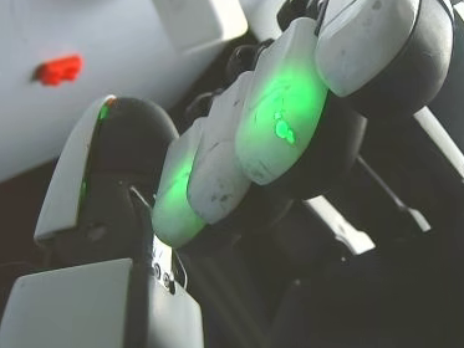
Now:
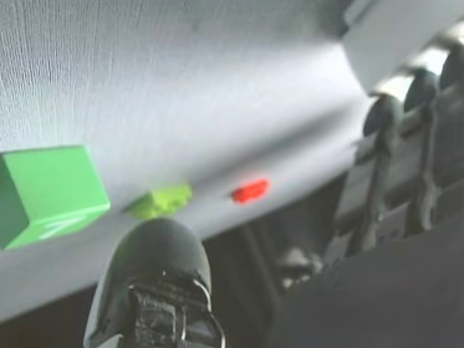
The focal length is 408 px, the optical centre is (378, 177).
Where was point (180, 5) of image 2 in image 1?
out of view
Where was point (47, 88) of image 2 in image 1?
out of view
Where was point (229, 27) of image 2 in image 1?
out of view
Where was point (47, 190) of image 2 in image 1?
out of view
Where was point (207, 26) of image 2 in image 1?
out of view
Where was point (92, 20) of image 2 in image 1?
out of view
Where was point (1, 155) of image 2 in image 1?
out of view
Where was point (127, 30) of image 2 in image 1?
out of view
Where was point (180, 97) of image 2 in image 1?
out of view
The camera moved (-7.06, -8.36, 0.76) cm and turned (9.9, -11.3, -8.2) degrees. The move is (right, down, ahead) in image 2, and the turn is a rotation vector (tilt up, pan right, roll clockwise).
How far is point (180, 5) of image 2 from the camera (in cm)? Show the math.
Same point in image 1: out of view, so can't triangulate
Depth ≈ 12.1 cm
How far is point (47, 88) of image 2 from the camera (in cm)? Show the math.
Same point in image 1: out of view, so can't triangulate
Depth ≈ 12.7 cm
